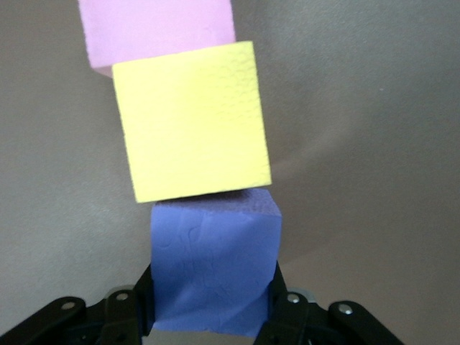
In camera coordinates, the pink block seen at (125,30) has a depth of 116 millimetres.
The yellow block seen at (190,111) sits 115 millimetres from the camera.
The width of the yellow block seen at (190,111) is 58 millimetres.
